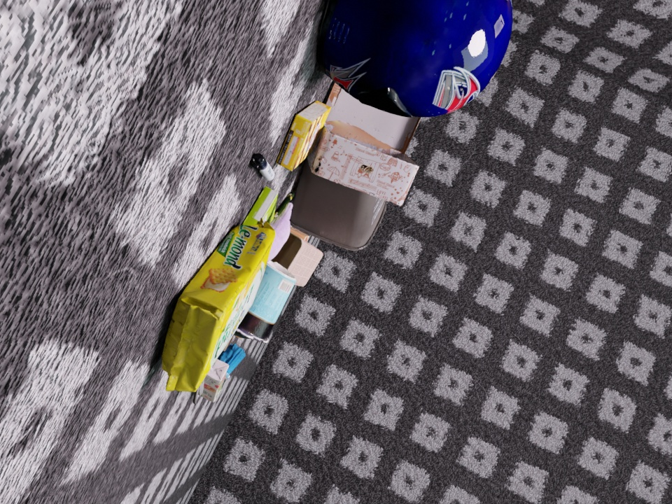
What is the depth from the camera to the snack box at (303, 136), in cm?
105.0
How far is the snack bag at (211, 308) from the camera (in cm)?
89.7
